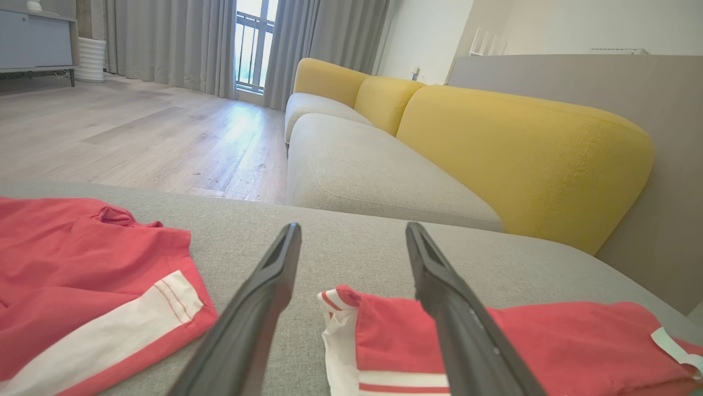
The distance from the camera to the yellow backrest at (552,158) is 69.3 cm.
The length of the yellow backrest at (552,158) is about 109.8 cm.
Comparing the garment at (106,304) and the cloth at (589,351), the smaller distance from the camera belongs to the garment.
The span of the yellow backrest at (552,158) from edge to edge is 41.3 cm.
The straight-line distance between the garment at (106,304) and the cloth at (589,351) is 37.7 cm.
